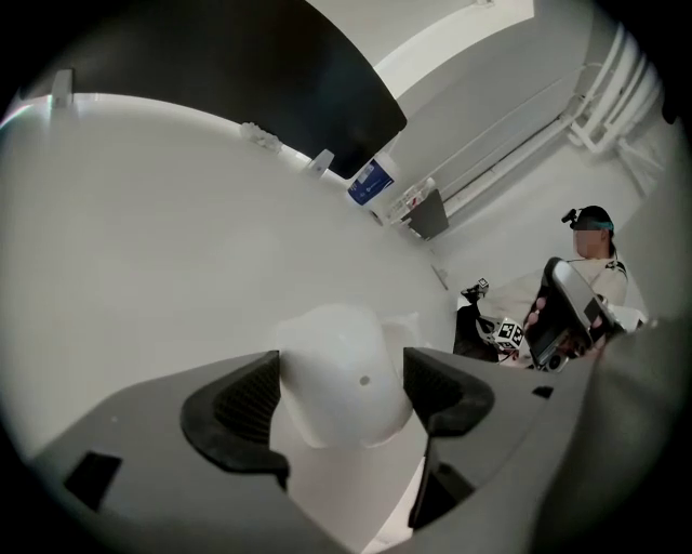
**Question:** How much further from the camera does the spot at pixel column 284, row 305 appear to be than the spot at pixel column 373, row 386 in meters?
**Answer:** 0.070 m

**Question:** how far away is the white dish at column 338, row 361 from the camera in this shot
I need it in meters.
**Answer:** 0.072 m

**Question:** What's the z-distance of the spot at pixel column 359, row 347 from the camera in meters?
**Answer:** 0.076 m

